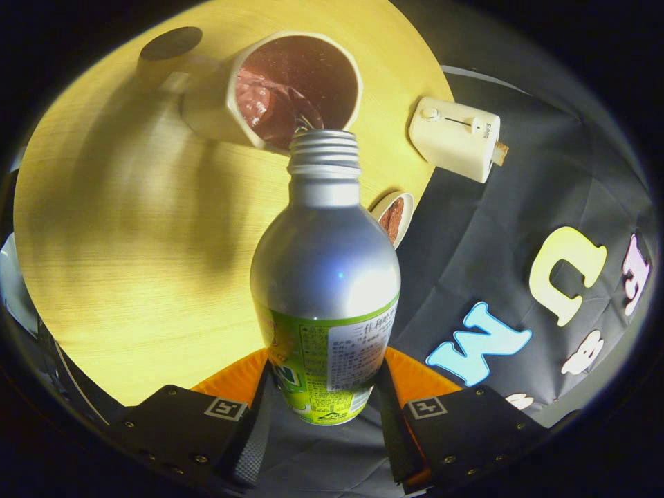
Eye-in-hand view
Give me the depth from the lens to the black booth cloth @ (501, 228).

Depth: 58.1 cm.

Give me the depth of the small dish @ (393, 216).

Depth: 49.3 cm.

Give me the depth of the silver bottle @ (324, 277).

Depth: 7.2 cm.

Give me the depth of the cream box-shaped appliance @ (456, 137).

Depth: 32.0 cm.

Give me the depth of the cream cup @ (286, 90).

Depth: 15.6 cm.

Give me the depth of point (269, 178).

Depth: 24.6 cm.

